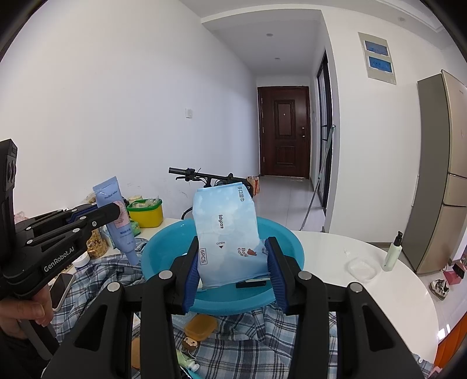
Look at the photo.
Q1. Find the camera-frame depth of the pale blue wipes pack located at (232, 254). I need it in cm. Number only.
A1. 10.0

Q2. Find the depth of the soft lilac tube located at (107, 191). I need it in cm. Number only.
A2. 16.0

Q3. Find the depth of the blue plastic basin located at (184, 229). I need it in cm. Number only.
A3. 48.0

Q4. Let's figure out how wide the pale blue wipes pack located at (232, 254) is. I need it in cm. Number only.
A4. 3.8

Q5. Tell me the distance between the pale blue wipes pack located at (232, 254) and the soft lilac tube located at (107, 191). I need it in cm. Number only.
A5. 15.3

